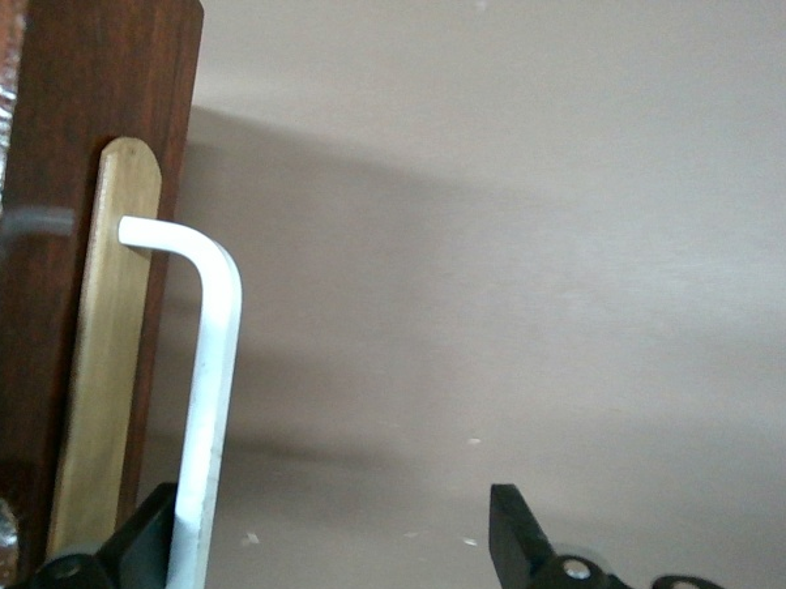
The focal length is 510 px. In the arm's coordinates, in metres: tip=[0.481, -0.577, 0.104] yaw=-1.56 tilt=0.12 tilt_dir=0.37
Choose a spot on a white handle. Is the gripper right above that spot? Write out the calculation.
White handle: at (213, 261)
Going straight down, the gripper lands at: (363, 438)
Offset right in the picture ≈ -0.028 m
Offset up in the picture ≈ 0.076 m
Picture right, in the arm's axes = (cos(yaw), sin(yaw)) = (cos(-1.56), sin(-1.56)) = (0.011, -1.000)
Picture up, in the arm's axes = (-sin(yaw), cos(yaw)) = (1.000, 0.011)
Move = offset right × picture right + offset up × picture up = -0.028 × (0.011, -1.000) + 0.076 × (1.000, 0.011) = (0.076, 0.029) m
Goal = tip + move = (0.481, -0.577) + (0.076, 0.029) = (0.557, -0.548) m
Length of the move = √(0.076² + 0.029²) = 0.081 m
Lined up (within 0.02 m)? 0.081 ≥ 0.02, so no
